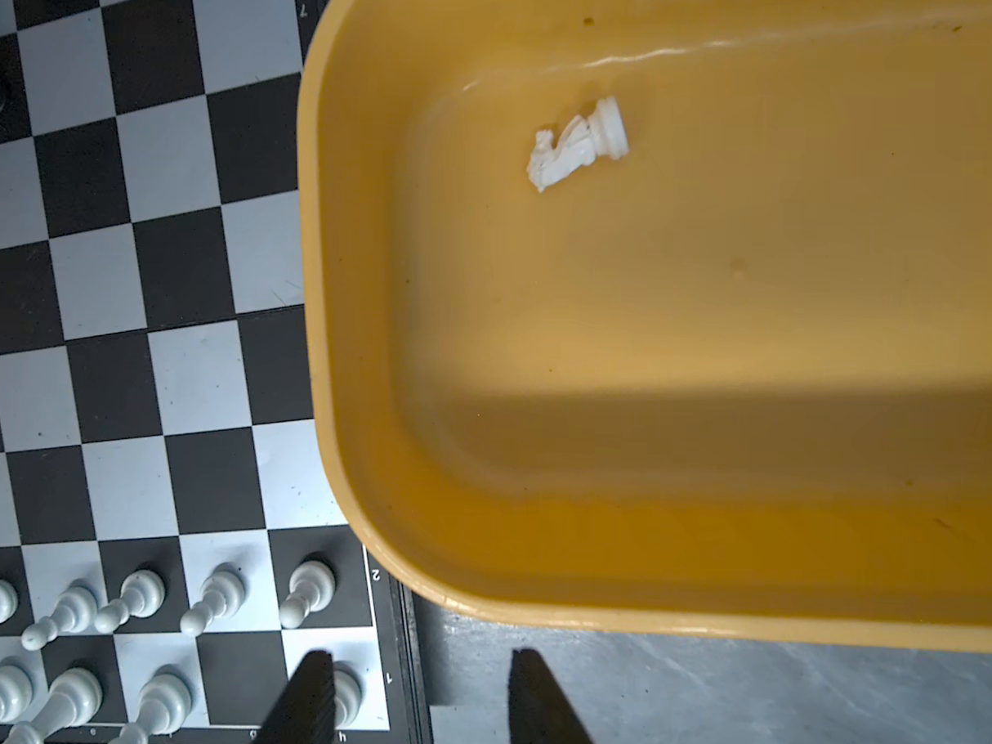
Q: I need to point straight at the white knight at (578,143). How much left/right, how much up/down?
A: 5.2 cm to the right and 6.8 cm up.
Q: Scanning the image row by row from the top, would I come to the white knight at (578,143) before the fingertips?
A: Yes.
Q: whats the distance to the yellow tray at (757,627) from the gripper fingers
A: 8.3 cm.
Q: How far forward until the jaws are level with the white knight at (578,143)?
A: 12.2 cm.
